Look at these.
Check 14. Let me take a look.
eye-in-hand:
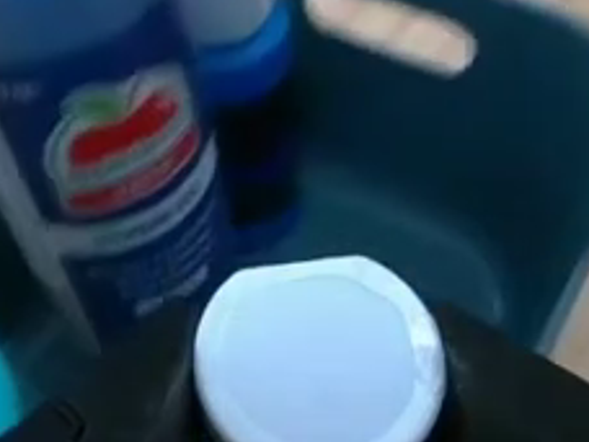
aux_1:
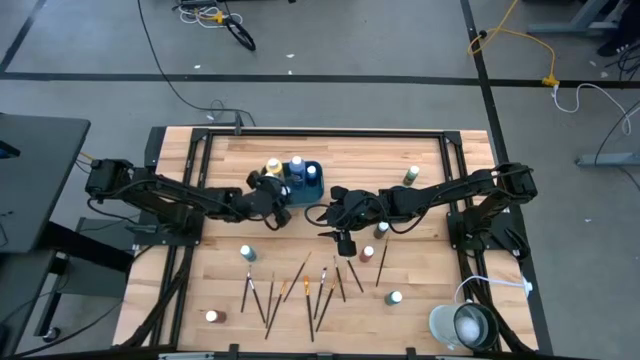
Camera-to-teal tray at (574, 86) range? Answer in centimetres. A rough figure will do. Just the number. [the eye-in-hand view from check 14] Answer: 19
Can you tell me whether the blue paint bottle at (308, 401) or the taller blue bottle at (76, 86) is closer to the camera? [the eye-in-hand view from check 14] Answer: blue paint bottle
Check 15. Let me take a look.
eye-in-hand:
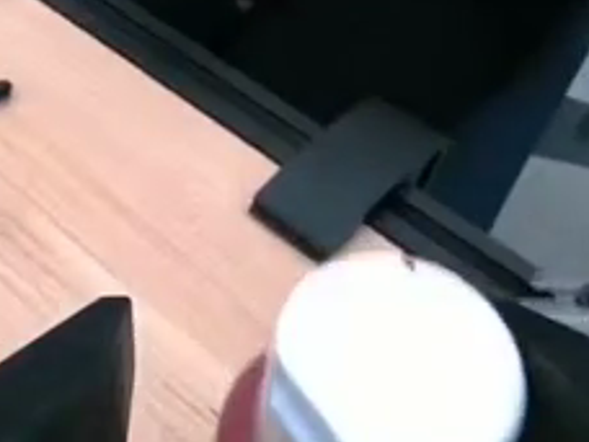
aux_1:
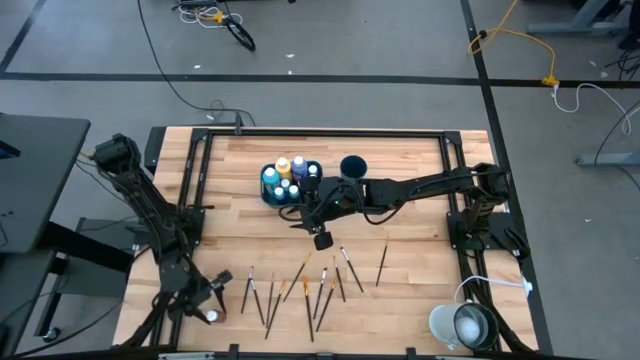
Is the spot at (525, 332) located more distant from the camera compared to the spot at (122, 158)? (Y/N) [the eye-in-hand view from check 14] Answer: Y
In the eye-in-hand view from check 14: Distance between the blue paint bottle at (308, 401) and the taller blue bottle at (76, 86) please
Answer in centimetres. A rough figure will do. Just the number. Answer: 7
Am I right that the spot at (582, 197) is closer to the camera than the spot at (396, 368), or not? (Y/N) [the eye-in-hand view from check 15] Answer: N
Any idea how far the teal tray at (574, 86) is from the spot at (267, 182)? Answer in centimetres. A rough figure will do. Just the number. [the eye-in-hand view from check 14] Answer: 8
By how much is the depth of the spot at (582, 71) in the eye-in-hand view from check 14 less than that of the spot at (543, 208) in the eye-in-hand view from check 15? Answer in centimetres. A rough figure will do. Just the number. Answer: 103
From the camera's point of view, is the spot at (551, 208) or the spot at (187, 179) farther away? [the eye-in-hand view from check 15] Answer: spot at (551, 208)
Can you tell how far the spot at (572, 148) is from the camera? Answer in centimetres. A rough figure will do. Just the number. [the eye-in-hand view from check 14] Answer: 20
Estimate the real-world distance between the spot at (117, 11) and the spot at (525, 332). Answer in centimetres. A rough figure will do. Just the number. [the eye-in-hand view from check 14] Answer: 13
